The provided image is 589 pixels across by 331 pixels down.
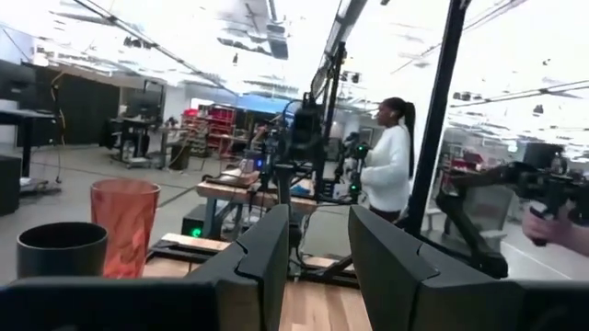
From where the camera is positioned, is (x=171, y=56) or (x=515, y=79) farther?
(x=171, y=56)

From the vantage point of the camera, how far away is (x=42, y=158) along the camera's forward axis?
472.3 cm

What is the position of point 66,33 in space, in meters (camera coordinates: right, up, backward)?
(-3.714, 2.175, -4.762)

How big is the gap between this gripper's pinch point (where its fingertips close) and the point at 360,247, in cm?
2.0

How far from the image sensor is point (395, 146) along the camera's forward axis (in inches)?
89.16

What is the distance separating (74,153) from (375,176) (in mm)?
5853

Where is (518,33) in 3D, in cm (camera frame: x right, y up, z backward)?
(252.9, 153.3, -335.7)

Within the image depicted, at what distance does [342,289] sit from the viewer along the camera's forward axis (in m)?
0.874

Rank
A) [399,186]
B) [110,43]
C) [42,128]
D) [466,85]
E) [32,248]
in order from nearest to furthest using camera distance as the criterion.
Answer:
[32,248]
[399,186]
[42,128]
[466,85]
[110,43]

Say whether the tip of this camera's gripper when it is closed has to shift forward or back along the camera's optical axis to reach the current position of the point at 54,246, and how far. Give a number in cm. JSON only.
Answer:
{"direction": "forward", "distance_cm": 21.7}

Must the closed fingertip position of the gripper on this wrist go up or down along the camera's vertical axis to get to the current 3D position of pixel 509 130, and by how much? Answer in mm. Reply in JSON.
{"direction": "up", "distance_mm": 558}

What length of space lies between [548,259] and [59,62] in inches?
291.85

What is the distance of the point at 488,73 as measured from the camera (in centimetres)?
419.2

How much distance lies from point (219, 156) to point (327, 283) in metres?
5.374

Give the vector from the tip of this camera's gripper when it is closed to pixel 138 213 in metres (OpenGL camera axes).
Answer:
(-0.239, -0.047, -0.320)

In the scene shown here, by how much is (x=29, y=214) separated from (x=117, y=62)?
11.791ft

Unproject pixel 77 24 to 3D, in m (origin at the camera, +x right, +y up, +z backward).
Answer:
(-3.612, 2.373, -4.864)

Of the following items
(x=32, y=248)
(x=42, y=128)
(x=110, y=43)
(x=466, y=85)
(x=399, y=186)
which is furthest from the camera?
(x=110, y=43)

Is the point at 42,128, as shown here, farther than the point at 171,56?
No

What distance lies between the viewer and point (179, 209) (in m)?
4.104

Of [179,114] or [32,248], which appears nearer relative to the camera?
[32,248]

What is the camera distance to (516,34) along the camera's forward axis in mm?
3377

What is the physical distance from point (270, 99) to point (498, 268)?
5.330 metres

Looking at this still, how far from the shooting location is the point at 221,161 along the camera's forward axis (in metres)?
5.968

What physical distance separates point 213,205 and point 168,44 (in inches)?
189.41

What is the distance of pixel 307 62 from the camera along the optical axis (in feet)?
18.410

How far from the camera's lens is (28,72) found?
3.735 metres
